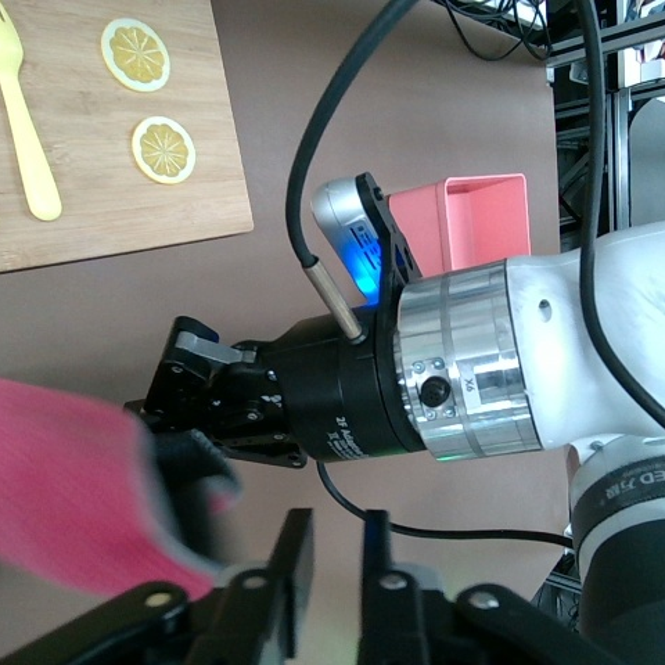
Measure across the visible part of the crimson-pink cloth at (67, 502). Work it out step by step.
Physical size ≈ 7.7 cm
Edge pixels: (50, 580), (90, 400)
Size in the image = √((90 − 50)² + (580 − 400)²) = 184 px
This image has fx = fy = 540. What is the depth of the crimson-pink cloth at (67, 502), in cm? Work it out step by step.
Distance from the camera = focal length × physical size / size in the image = 540 × 7.7 / 184 = 22.6 cm
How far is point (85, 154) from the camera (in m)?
0.446
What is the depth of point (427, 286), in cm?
27.8
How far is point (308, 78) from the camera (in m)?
0.648
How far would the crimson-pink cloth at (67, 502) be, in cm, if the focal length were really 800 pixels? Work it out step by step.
Distance from the camera = focal length × physical size / size in the image = 800 × 7.7 / 184 = 33.5 cm
